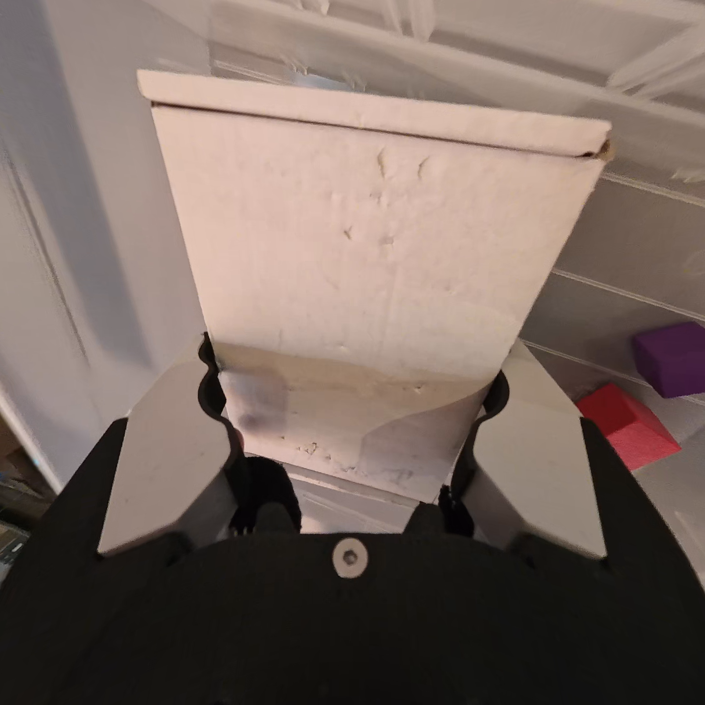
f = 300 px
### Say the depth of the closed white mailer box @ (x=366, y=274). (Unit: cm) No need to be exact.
The depth is 8 cm.

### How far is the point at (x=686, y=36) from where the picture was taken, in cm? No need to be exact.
Around 9 cm.

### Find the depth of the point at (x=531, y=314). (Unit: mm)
The point at (x=531, y=314) sits about 138 mm away.

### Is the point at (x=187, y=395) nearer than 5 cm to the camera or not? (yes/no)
no

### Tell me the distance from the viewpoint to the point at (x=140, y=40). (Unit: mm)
It's about 121 mm away.

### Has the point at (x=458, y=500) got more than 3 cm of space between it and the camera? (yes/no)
yes

